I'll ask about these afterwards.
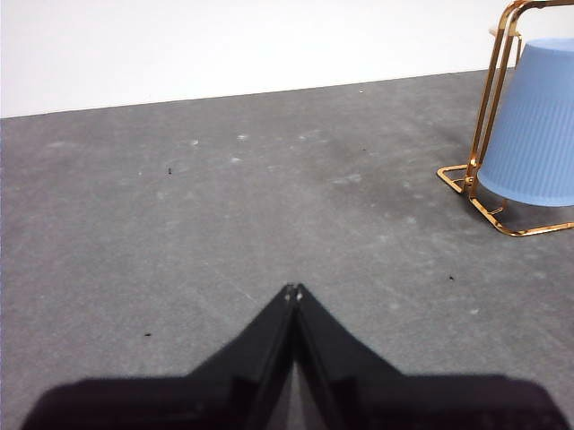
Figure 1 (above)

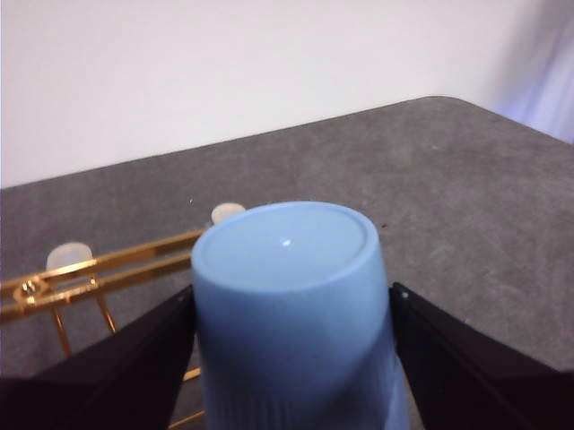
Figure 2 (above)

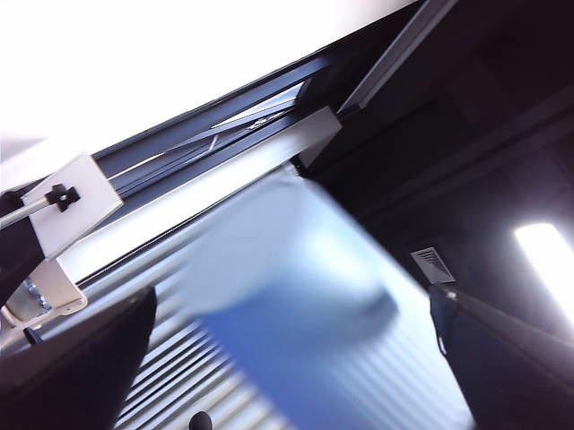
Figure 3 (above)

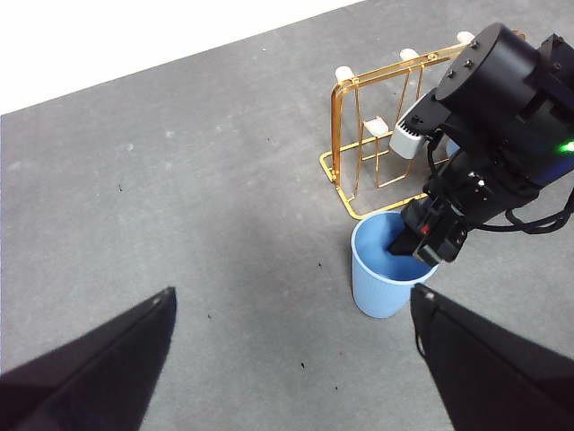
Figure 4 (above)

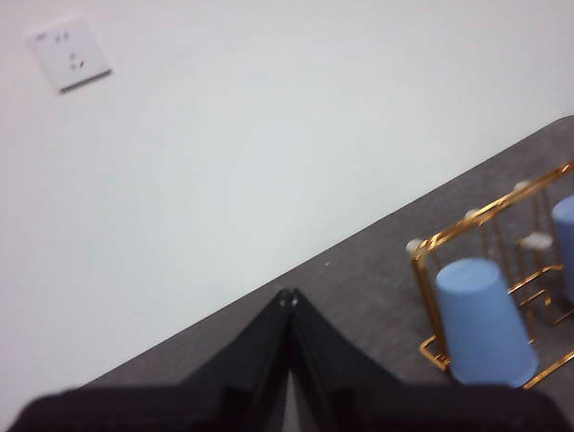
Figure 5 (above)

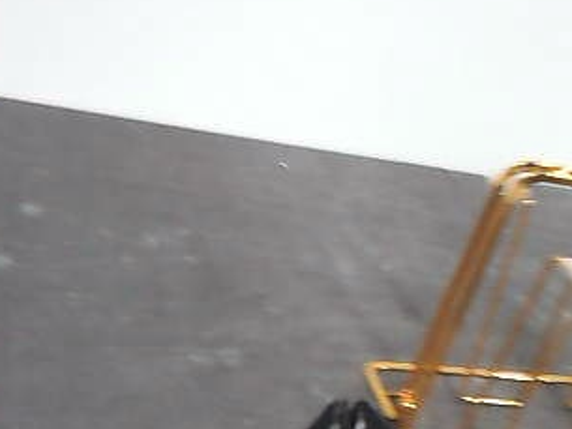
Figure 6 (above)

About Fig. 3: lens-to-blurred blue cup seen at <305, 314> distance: 14.9cm
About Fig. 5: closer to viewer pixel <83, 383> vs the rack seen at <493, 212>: the rack seen at <493, 212>
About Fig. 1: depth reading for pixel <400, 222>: 37.8cm
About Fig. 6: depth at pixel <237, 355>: 51.1cm
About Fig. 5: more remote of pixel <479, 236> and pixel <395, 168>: pixel <395, 168>
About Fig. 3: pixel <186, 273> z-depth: 16.8cm
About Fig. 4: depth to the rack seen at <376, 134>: 44.0cm
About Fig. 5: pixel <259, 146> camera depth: 78.9cm
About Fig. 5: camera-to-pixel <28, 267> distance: 70.6cm
